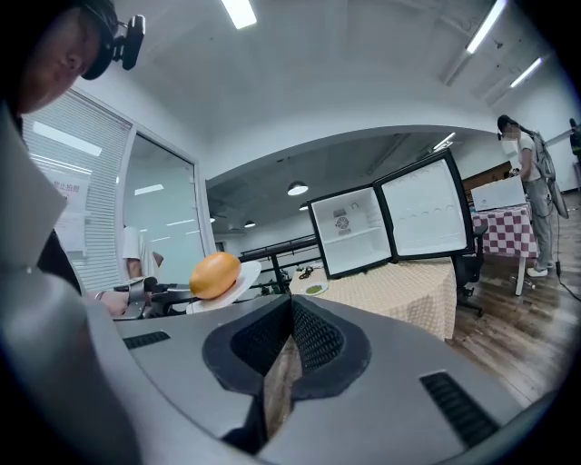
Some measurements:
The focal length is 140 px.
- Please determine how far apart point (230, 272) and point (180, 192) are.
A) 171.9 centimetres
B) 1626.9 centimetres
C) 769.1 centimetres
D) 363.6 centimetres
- A)
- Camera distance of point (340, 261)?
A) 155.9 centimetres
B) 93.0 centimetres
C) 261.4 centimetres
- B)
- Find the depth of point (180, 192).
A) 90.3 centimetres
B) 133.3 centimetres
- B)
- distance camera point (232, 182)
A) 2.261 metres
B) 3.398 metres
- B)
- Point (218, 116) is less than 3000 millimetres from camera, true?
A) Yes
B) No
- A)
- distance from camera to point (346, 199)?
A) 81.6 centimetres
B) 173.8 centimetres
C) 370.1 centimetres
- A)
